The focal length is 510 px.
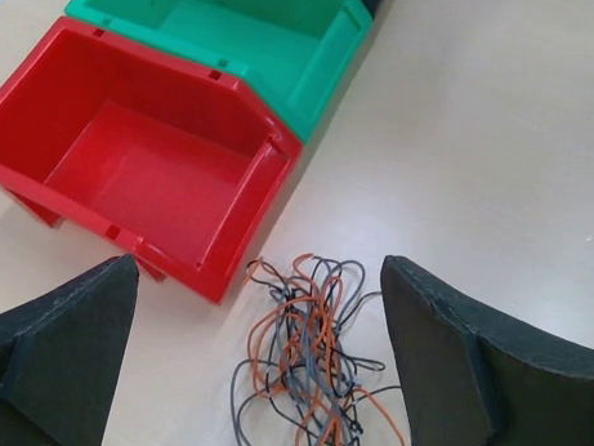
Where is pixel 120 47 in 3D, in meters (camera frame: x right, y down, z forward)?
(-0.112, -0.112, 0.313)

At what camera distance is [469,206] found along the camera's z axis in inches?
13.53

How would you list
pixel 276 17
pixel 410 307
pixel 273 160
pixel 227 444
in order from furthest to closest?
pixel 276 17 → pixel 273 160 → pixel 227 444 → pixel 410 307

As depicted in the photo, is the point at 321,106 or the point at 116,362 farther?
the point at 321,106

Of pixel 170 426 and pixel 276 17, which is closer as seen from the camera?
pixel 170 426

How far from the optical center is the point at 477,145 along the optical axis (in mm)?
362

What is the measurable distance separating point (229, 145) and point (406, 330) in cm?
26.2

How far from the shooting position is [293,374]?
0.295 m

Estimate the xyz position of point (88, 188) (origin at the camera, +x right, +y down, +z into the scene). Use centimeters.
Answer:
(-15.1, -2.5, 35.9)

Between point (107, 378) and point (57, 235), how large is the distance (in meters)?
0.257

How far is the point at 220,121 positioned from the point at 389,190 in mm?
124

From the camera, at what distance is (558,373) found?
0.064m

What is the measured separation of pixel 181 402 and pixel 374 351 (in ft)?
0.394

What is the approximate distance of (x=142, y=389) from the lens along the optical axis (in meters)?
0.304

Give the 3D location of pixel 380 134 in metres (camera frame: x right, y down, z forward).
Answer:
(0.061, -0.064, 0.368)

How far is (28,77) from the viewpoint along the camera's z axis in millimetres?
311

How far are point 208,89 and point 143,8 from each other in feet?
0.440

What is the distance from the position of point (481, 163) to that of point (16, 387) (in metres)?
0.334

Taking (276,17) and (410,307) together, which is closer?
(410,307)

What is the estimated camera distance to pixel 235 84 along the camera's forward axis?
0.970ft

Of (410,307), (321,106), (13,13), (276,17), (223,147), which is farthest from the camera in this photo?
(13,13)

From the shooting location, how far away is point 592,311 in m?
0.314

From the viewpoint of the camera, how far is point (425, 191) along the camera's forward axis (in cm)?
35.0
